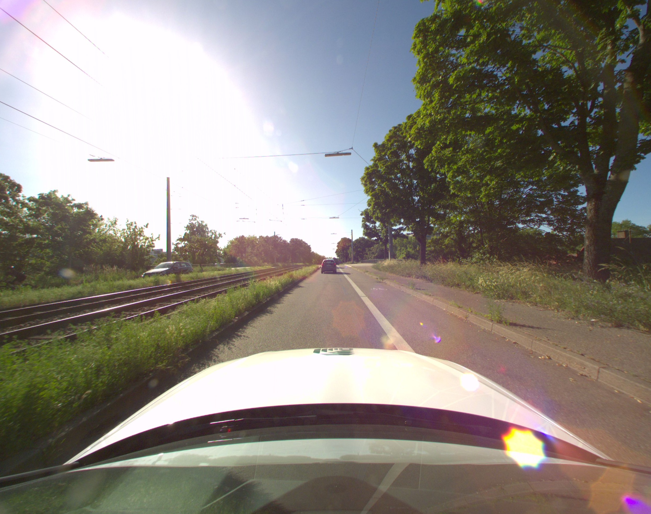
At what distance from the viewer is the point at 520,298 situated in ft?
22.7

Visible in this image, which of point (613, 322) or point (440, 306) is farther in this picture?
point (440, 306)

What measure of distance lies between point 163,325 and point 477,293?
30.1ft

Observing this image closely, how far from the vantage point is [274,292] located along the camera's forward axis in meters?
9.69

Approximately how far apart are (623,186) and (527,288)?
3367mm

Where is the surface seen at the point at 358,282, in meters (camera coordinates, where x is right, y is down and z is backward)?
(1.76, 1.68, -15.20)

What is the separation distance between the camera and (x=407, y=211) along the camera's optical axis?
14856 mm

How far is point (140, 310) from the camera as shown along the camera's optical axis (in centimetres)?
711

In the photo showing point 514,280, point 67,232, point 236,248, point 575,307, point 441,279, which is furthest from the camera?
point 236,248

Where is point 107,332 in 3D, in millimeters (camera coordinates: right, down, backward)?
(-3523, 1202, -3859)

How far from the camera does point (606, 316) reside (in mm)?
4814

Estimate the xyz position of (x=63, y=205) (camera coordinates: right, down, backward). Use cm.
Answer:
(-1731, -319, -1580)

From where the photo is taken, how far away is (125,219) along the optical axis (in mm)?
30187

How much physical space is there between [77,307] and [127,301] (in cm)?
144

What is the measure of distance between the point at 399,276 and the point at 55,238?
74.0 feet

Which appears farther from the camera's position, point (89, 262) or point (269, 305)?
point (89, 262)

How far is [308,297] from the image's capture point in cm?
974

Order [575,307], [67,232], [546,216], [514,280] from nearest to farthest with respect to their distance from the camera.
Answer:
[575,307] → [514,280] → [546,216] → [67,232]

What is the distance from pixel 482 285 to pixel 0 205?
26823 millimetres

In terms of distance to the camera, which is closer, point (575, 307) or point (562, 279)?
point (575, 307)

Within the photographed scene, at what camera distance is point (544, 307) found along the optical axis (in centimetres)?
607

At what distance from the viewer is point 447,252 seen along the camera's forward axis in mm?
22619

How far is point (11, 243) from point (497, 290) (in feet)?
103
